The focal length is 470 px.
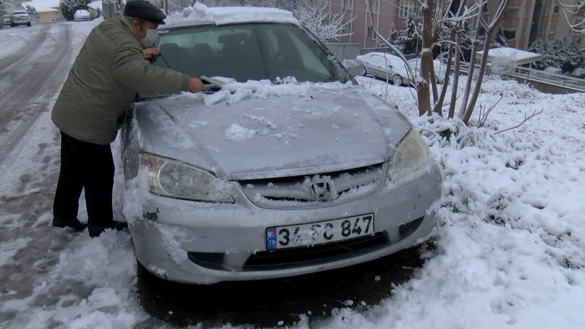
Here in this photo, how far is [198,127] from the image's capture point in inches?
106

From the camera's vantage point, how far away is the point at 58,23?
37.8 meters

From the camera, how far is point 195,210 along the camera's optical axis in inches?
90.9

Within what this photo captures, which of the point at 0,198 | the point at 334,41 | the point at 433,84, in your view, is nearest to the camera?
the point at 0,198

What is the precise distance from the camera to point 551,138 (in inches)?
431

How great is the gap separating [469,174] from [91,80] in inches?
117

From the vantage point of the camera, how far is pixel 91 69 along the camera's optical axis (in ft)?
9.83

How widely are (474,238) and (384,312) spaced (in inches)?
37.3

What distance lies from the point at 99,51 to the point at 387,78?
5.67 meters

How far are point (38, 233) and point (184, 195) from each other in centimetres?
176

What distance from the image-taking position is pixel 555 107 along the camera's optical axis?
20.5 metres

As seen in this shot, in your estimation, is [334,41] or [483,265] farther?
[334,41]

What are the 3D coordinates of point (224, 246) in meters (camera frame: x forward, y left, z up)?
(2.29, 0.33, -0.40)

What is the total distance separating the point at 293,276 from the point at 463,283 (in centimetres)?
97

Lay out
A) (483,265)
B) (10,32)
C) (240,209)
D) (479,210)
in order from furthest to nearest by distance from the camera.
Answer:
(10,32) → (479,210) → (483,265) → (240,209)

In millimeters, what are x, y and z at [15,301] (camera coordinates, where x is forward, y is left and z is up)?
(2664, 1586, -782)

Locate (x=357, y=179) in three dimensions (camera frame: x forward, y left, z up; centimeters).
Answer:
(249, -34, -8)

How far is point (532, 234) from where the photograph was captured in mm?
3053

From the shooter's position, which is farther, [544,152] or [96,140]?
[544,152]

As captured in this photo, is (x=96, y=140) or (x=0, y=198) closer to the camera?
(x=96, y=140)

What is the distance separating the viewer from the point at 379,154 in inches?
102

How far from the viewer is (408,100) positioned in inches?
491

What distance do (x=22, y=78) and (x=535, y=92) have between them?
938 inches
